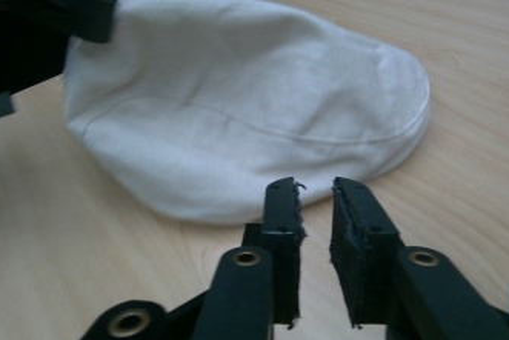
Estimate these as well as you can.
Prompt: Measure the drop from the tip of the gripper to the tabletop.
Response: Roughly 3.3 inches

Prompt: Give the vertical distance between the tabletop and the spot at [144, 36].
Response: Roughly 3.8 inches

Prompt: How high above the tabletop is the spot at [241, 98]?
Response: Roughly 2.3 inches

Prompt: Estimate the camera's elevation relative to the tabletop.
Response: Roughly 6.8 inches

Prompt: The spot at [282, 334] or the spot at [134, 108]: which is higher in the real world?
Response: The spot at [134, 108]

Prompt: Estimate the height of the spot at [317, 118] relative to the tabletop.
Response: Roughly 1.8 inches

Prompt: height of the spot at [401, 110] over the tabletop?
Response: Roughly 1.5 inches

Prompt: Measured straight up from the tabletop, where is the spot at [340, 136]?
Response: Roughly 1.4 inches

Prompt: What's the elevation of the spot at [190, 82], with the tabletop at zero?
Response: Roughly 2.7 inches

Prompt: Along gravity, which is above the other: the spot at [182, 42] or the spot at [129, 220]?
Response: The spot at [182, 42]

